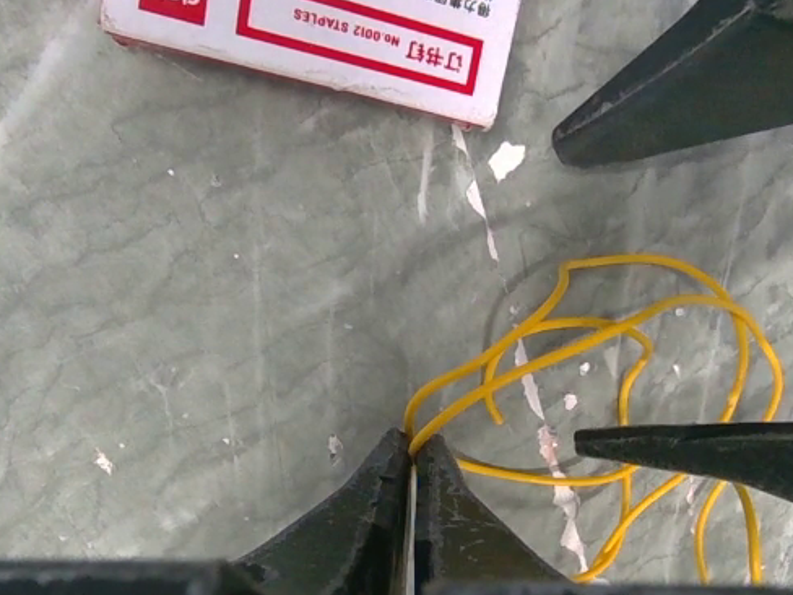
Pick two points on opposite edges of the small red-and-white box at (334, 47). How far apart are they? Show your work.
Physical span ~ 6.0 cm
Edges: (163, 47), (509, 47)
Apparent span = 509 - 163 = 346 px
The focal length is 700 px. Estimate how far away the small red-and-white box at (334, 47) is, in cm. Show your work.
Distance from the camera = focal length * physical span / apparent span = 700 * 6.0 / 346 = 12.1 cm
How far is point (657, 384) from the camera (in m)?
0.181
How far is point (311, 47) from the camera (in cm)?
12.0
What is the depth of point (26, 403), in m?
0.136
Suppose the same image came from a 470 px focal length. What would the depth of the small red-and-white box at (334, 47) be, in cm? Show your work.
Distance from the camera = focal length * physical span / apparent span = 470 * 6.0 / 346 = 8.2 cm
